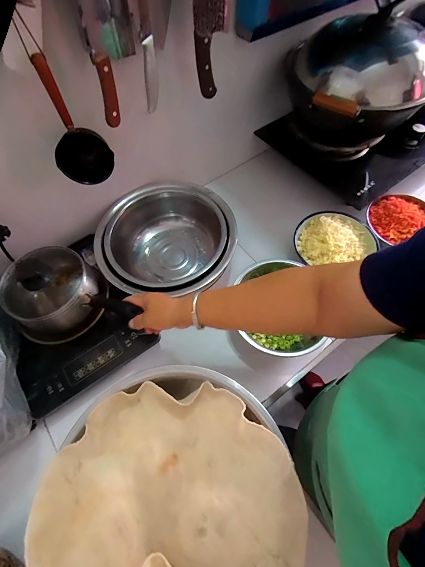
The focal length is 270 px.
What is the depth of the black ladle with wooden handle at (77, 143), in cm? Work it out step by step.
Edge pixels: (29, 58), (111, 172)
Physical size ≈ 23.9 cm
Apparent size = √((111 - 29)² + (172 - 58)²) = 140 px
Distance = focal length × physical size / apparent size = 270 × 23.9 / 140 = 46.1 cm
